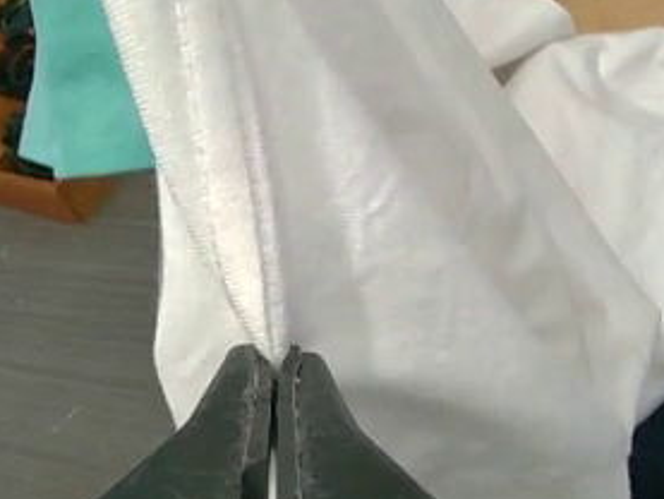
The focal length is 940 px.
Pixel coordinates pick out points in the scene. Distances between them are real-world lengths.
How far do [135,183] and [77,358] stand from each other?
0.589 ft

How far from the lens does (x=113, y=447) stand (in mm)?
645

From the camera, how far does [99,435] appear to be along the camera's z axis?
657mm

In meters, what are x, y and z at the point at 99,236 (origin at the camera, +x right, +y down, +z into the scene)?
(-0.197, -0.011, 0.788)

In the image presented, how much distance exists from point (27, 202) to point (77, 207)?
5.8cm

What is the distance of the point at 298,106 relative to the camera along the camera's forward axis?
0.166m

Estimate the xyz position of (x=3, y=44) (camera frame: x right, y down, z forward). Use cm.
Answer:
(-31.9, -19.9, 89.9)

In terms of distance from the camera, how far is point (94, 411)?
671mm

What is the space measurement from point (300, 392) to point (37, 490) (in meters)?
0.579

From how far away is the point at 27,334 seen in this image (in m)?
0.740

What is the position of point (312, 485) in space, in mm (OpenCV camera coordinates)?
(-2, 22, 89)

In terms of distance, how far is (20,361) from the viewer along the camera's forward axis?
2.378 feet

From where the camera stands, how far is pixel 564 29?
18.22 inches

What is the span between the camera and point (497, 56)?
1.470 ft

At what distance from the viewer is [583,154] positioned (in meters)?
0.416
